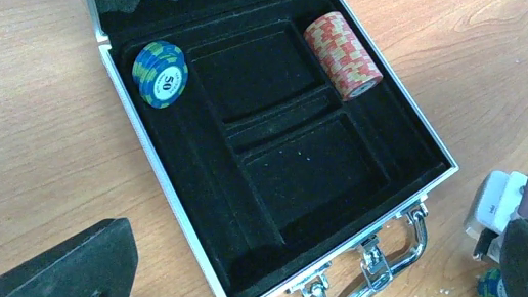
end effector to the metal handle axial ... 5.3in
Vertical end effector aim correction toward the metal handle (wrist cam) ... down
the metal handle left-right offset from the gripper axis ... right by 1.7in
